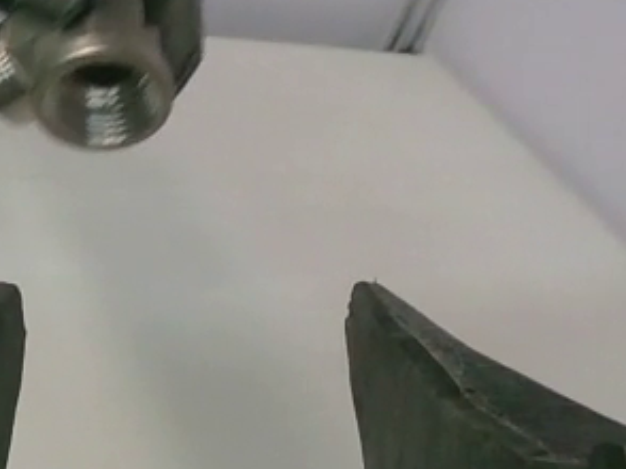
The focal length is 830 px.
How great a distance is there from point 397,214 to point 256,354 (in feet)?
0.747

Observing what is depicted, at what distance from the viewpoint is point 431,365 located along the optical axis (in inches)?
4.21

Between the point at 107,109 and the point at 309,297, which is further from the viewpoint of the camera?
the point at 309,297

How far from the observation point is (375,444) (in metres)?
0.131

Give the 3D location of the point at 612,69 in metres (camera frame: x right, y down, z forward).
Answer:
(0.276, -0.155, 0.816)

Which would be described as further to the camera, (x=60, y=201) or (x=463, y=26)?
(x=463, y=26)

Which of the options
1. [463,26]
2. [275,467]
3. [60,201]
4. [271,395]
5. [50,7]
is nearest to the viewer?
[50,7]

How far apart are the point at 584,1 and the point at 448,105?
0.529 ft

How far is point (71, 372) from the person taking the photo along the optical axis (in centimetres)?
44.2

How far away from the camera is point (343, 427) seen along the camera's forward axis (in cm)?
49.1

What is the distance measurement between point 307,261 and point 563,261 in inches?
9.85

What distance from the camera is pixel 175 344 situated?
1.598ft

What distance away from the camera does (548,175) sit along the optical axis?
85.3 centimetres

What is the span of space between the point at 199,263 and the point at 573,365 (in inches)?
10.98

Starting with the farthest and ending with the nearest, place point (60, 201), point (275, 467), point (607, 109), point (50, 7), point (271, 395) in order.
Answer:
point (607, 109) → point (60, 201) → point (271, 395) → point (275, 467) → point (50, 7)

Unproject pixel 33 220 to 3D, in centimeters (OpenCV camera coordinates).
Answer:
(-18.1, -0.9, 52.0)

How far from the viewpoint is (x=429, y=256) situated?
2.170ft

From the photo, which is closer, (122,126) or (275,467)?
(122,126)

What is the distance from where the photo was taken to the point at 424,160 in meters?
0.783

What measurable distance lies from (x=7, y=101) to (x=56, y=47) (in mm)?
20

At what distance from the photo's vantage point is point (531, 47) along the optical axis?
888 mm

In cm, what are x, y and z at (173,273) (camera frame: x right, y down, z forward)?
(-9.0, 2.5, 53.2)

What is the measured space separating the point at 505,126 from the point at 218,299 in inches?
19.06
